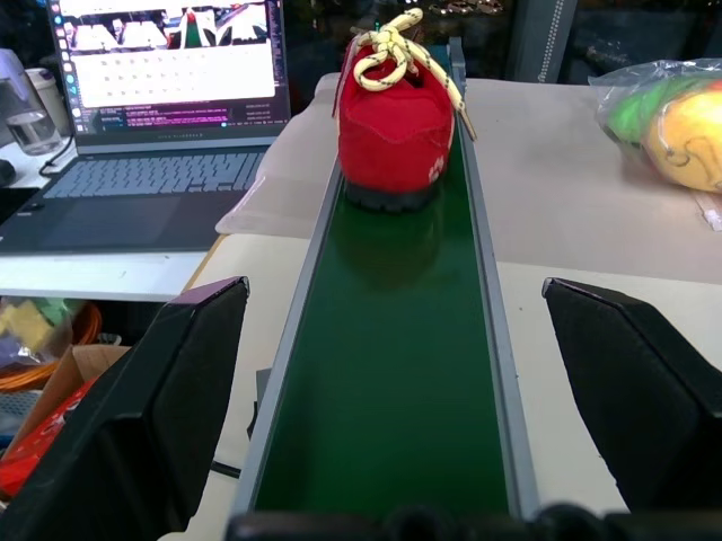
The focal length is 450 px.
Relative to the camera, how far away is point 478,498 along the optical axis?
103mm

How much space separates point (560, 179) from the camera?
1.165 feet

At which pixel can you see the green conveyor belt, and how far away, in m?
(384, 372), 0.130 m

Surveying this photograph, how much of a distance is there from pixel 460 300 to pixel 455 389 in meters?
0.035

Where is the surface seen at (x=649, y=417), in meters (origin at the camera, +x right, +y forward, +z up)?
(0.045, 0.069, -0.023)

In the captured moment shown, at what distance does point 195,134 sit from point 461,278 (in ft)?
1.684

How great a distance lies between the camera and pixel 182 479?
2.64 inches

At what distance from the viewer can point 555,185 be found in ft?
1.142

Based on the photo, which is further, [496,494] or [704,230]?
[704,230]

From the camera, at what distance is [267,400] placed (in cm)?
12.3

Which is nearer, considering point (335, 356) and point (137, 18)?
point (335, 356)

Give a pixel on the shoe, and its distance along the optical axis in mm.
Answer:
(395,124), 169 mm

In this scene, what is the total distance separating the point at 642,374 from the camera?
0.233 ft

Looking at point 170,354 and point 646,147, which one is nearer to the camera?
point 170,354

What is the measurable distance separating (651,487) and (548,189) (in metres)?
0.309

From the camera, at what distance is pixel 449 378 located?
0.128m

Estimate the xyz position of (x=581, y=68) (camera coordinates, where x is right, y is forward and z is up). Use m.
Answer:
(0.363, 0.732, 0.336)

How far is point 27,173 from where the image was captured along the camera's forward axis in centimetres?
57.2

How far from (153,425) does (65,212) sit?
0.527 m
